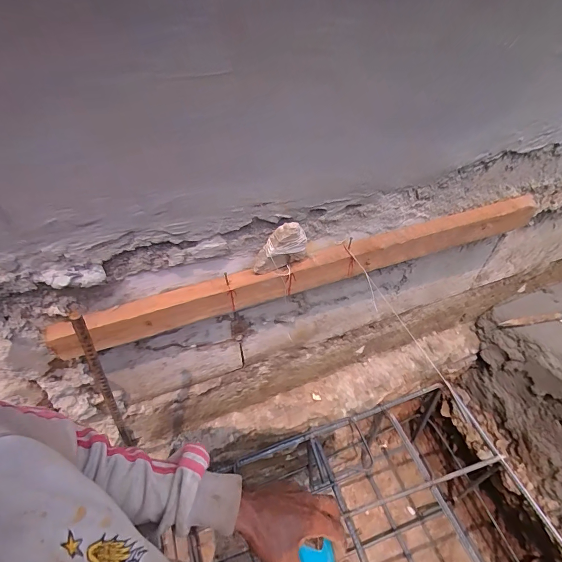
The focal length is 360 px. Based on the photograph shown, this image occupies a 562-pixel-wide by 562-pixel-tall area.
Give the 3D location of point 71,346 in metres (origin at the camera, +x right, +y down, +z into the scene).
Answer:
(-0.304, 0.096, 0.506)

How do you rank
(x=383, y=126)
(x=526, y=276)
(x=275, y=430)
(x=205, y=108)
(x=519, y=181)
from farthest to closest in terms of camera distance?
(x=526, y=276), (x=275, y=430), (x=519, y=181), (x=383, y=126), (x=205, y=108)

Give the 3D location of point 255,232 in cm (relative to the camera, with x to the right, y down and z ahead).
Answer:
(-3.8, -7.1, 52.0)

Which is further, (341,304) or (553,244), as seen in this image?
(553,244)

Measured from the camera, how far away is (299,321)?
2.421ft

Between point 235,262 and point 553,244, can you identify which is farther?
point 553,244

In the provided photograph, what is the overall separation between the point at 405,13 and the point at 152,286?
0.452 m

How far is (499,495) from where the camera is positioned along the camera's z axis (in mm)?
1114

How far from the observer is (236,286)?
549 millimetres

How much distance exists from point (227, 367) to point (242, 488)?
1.146 ft

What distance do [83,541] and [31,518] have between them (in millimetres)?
39

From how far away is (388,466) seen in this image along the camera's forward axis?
54.46 inches

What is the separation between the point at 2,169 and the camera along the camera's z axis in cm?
34.1

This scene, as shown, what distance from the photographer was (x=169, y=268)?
0.508 m

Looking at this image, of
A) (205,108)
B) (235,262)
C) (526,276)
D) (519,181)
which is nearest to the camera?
(205,108)

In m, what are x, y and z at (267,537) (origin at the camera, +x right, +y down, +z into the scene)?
(-0.015, 0.282, 0.389)

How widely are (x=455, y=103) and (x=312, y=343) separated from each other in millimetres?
536

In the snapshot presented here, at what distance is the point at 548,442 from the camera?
0.968 meters

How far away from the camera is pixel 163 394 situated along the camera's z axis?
2.409 feet

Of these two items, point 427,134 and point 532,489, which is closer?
point 427,134

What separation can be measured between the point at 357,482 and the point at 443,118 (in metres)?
1.292

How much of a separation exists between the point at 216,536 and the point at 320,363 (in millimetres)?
813

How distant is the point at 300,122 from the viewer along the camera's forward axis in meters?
0.427
